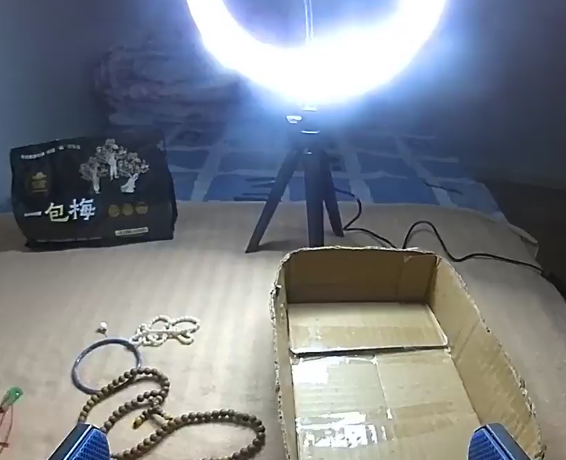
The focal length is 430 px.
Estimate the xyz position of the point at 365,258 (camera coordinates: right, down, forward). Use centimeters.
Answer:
(8.4, 2.9, 43.3)

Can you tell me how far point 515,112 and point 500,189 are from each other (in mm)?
348

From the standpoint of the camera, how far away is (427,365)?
36.3cm

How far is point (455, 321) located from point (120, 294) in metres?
0.366

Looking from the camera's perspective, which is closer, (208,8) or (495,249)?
(208,8)

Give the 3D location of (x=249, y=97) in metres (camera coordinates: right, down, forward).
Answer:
(-0.093, -0.379, 1.179)

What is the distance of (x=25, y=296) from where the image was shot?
0.467 meters

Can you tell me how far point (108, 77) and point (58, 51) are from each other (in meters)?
0.184

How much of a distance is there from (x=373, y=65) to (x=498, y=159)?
1568mm

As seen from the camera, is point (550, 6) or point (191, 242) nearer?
point (191, 242)

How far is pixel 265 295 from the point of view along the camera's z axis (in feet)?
1.543

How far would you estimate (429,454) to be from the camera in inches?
10.92

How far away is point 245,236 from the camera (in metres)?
0.586

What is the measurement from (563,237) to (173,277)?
1412 millimetres

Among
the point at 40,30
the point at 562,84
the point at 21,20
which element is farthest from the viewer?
the point at 562,84

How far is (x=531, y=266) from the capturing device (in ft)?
1.749

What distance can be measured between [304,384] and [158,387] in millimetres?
131

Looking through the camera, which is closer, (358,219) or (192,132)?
(358,219)

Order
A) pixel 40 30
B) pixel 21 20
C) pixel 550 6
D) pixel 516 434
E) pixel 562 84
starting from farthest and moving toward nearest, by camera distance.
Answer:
pixel 562 84, pixel 550 6, pixel 40 30, pixel 21 20, pixel 516 434

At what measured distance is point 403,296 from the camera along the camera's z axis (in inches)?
17.64

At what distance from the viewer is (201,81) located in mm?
1157

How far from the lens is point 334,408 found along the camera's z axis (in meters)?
0.324

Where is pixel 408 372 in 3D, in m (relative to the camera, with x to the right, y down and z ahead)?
(0.113, 0.125, 0.357)
